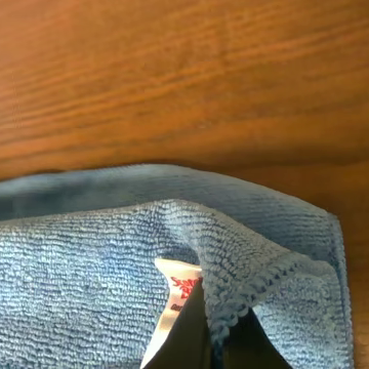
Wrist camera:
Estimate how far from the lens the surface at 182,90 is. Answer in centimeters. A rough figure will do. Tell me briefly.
Around 18 cm.
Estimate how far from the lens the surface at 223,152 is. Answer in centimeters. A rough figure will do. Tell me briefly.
Around 16 cm.
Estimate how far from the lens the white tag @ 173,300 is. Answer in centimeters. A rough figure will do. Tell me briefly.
Around 14 cm.
